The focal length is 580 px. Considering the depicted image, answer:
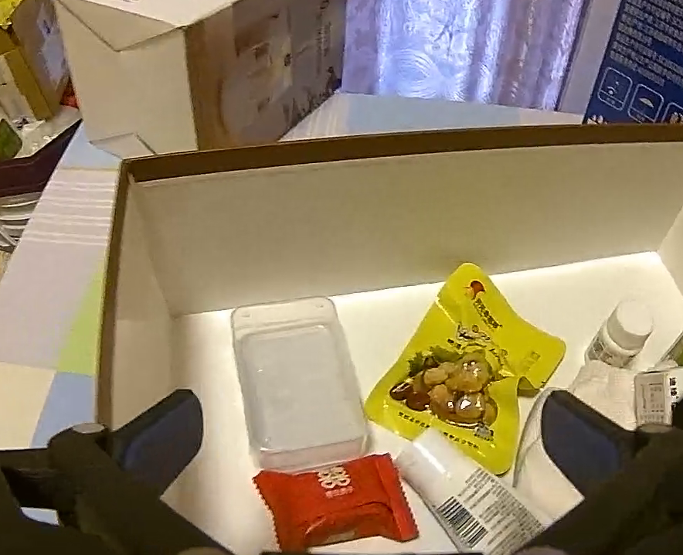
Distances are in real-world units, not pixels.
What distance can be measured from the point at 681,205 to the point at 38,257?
43.3 centimetres

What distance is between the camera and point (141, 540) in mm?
65

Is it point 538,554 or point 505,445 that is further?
point 505,445

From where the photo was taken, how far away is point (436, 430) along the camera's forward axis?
0.263m

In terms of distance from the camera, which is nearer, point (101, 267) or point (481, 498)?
point (481, 498)

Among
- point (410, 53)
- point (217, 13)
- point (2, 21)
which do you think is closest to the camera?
point (217, 13)

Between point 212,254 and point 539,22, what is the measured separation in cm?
121.7

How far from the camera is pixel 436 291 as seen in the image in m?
0.346

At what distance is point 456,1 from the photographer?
3.980 feet

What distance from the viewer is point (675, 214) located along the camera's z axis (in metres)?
0.342

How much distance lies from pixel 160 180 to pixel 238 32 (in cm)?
13.4

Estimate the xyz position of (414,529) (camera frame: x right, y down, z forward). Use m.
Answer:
(0.033, 0.118, 0.250)

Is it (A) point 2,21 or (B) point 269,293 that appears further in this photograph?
(A) point 2,21

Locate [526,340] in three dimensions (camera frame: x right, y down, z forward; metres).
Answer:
(0.107, 0.037, 0.321)

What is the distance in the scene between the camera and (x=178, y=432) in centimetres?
12.3

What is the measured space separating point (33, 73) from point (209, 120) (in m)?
0.581

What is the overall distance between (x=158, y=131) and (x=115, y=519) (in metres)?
0.333

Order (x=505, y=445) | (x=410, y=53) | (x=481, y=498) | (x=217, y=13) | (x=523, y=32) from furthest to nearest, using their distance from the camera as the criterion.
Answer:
(x=410, y=53), (x=523, y=32), (x=217, y=13), (x=505, y=445), (x=481, y=498)

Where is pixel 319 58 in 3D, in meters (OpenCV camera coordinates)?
(-0.019, -0.171, 0.428)

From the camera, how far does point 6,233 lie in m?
0.862

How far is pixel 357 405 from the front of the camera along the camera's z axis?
0.966 ft

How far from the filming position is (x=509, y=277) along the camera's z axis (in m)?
0.354

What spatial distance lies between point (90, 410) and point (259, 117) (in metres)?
0.228
